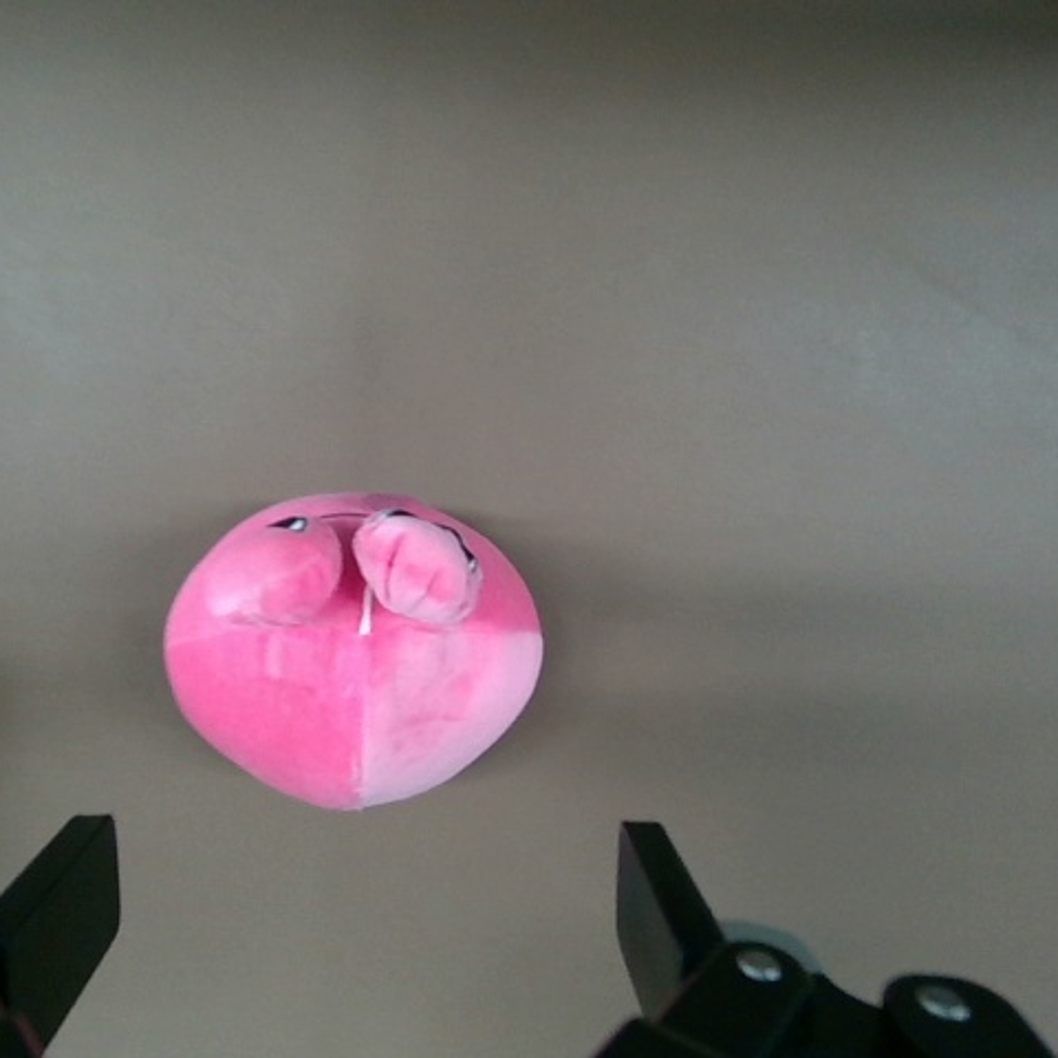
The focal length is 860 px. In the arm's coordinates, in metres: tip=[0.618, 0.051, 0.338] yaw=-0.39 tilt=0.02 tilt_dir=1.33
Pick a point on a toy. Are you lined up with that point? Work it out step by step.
Toy: at (351, 640)
Where the gripper would land: (404, 624)
Gap right in the picture ≈ -0.022 m
Gap up in the picture ≈ -0.006 m
Picture right, in the arm's axes = (cos(yaw), sin(yaw)) = (cos(-0.39), sin(-0.39)) = (0.925, -0.380)
Picture up, in the arm's axes = (-sin(yaw), cos(yaw)) = (0.380, 0.925)
Move = gap right × picture right + gap up × picture up = -0.022 × (0.925, -0.380) + (-0.006) × (0.380, 0.925) = (-0.023, 0.003) m
New position = tip + move = (0.618, 0.051) + (-0.023, 0.003) = (0.595, 0.054) m
Length of the move = √((-0.023)² + 0.003²) = 0.023 m
Lined up (within 0.02 m)? 0.023 ≥ 0.02, so no
